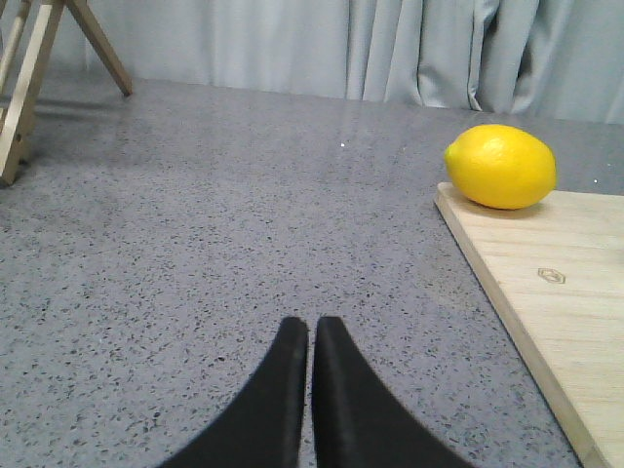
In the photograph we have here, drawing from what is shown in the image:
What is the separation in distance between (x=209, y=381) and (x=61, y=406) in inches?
2.50

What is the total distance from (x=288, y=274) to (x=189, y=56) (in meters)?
0.488

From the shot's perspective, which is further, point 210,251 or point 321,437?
point 210,251

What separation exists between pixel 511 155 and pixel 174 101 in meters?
0.430

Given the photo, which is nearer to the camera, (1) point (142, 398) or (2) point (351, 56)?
(1) point (142, 398)

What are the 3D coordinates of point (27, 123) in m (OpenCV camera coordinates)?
(-0.237, -0.076, 0.404)

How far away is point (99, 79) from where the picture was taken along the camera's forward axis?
67.5 cm

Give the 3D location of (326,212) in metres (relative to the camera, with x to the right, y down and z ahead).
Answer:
(0.011, -0.002, 0.398)

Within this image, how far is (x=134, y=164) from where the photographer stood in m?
0.444

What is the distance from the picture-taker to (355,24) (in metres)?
0.687

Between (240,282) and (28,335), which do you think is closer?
(28,335)

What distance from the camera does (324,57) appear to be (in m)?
0.696

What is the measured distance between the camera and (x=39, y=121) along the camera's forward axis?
20.21 inches

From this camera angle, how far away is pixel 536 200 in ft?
1.230

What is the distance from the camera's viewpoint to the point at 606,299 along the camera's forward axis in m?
0.295

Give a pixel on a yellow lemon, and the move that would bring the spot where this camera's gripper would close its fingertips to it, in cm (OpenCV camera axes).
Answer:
(500, 166), offset (13.8, -6.8, 23.6)

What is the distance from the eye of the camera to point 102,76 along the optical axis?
0.686 meters

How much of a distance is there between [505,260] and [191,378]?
21.4 cm
